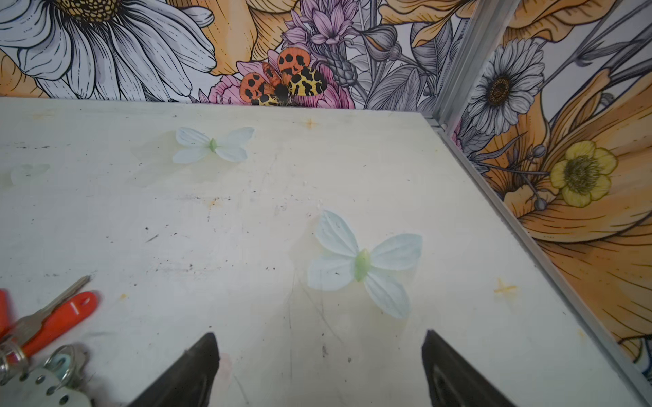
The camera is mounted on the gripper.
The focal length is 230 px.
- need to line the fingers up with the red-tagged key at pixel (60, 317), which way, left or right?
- Left.
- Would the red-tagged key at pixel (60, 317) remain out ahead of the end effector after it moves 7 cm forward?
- No.
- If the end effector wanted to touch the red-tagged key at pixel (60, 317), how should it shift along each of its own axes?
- Left 17.7 cm, then down 4.2 cm, then forward 5.1 cm.
